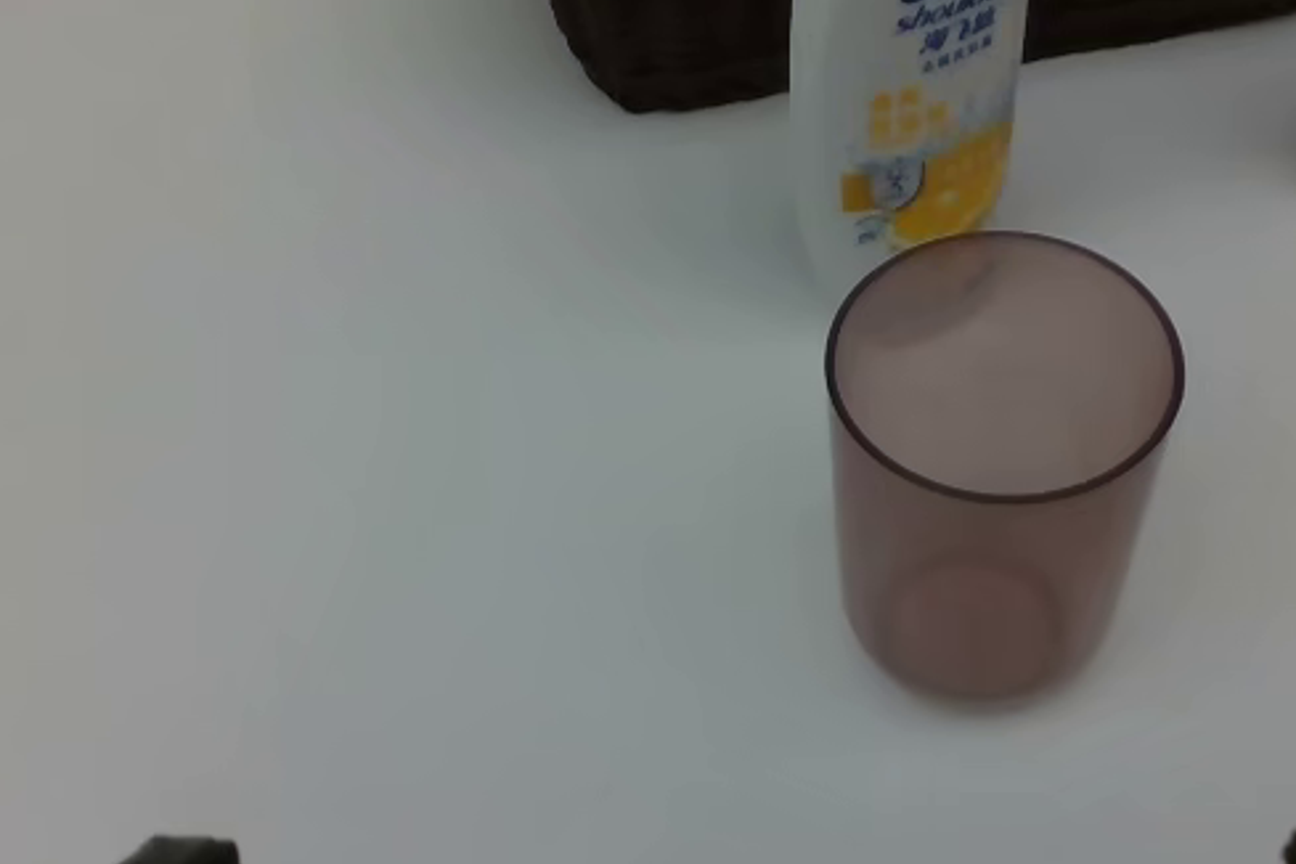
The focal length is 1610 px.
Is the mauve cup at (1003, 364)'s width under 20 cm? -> Yes.
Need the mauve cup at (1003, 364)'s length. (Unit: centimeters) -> 10.8 cm.
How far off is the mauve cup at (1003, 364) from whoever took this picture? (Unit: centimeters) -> 36.1 cm.
